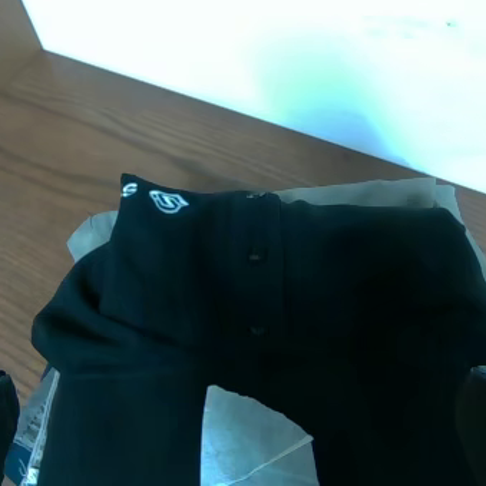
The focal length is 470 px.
Measured against the claw, the small white logo at <169, 201> lies left.
Measured against the claw, the gathered black fabric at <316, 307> lies right.
The gripper's remaining advance to be level with the small white logo at <169, 201> is 17.4 cm.
Measured along the approach axis, the fingertips are short of the gathered black fabric by 11.8 cm.
